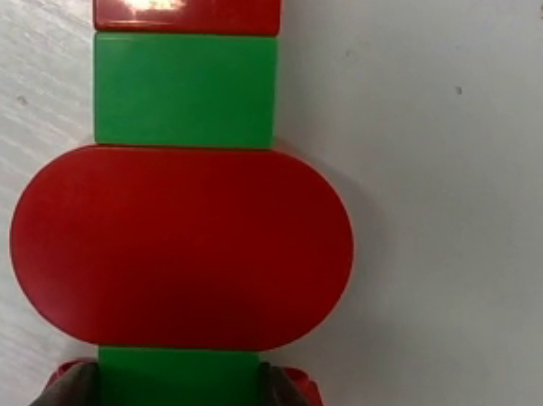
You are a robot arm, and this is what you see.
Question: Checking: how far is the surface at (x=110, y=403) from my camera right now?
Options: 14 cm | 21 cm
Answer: 14 cm

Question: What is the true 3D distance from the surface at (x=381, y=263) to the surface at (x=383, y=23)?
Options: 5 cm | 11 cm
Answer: 5 cm

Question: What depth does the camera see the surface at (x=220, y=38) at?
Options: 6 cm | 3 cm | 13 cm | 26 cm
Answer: 13 cm

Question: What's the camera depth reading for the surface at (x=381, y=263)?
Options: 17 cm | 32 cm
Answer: 17 cm

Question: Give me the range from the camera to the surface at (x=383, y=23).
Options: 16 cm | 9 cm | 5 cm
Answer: 16 cm

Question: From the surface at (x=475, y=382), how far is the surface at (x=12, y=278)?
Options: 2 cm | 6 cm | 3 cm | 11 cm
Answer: 11 cm

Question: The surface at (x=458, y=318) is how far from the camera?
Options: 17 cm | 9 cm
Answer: 17 cm

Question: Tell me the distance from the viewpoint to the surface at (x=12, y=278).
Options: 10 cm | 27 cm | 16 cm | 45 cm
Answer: 16 cm

